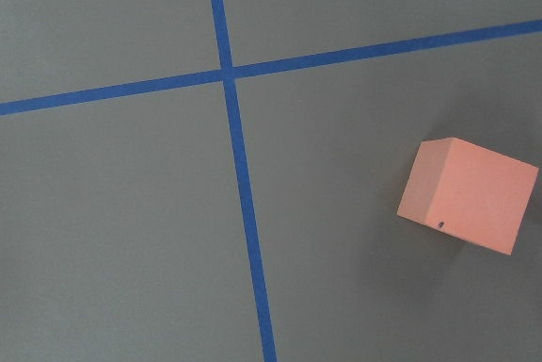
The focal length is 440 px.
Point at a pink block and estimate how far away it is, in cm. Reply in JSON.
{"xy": [468, 190], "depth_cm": 29.1}
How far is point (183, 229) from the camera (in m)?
0.357
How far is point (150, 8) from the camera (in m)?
0.366
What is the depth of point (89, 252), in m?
0.359
